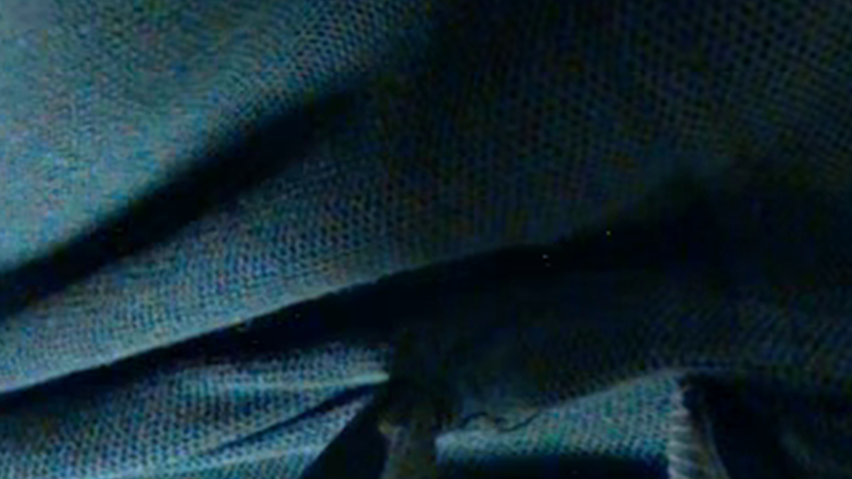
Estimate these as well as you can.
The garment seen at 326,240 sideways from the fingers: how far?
2.2 cm to the left
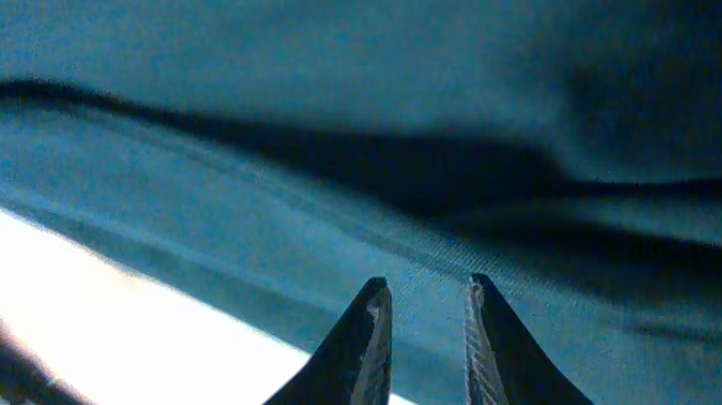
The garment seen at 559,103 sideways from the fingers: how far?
3.4 cm to the right
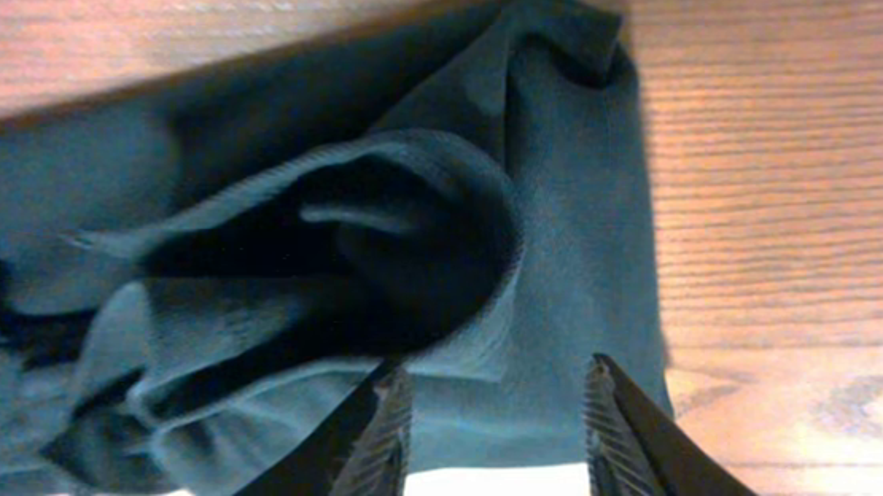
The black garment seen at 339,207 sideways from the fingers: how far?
4.6 cm to the left
